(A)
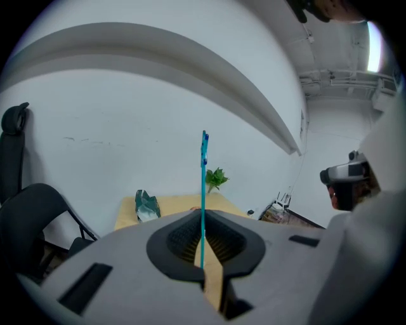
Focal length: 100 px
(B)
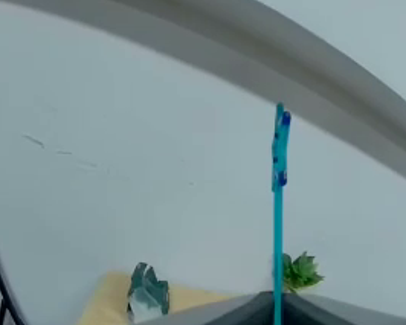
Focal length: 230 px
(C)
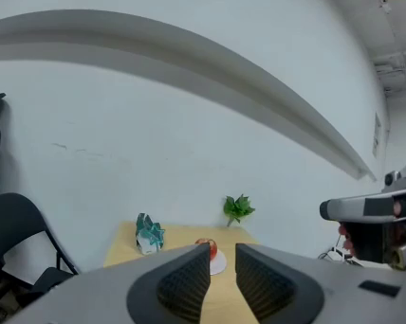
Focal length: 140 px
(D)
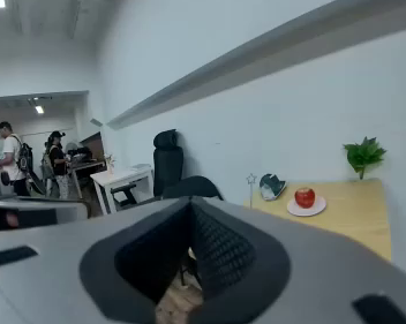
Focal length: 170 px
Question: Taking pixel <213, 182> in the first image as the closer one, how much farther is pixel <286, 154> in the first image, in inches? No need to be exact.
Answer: 31 inches

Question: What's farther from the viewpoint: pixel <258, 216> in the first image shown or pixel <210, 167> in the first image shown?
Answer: pixel <258, 216> in the first image shown

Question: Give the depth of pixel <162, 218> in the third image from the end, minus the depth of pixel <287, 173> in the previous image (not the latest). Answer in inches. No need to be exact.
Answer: -6 inches

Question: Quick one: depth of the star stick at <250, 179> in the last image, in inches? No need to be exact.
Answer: 44 inches

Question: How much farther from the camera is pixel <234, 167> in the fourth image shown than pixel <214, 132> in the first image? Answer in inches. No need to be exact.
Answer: 25 inches

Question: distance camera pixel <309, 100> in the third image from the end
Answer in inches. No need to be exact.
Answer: 26 inches

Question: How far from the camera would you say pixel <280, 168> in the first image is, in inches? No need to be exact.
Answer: 54 inches

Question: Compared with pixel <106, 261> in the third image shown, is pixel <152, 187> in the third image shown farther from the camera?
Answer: yep

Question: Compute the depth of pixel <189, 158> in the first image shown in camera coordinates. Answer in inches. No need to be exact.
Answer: 21 inches

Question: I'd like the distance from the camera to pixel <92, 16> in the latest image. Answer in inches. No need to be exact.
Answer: 72 inches

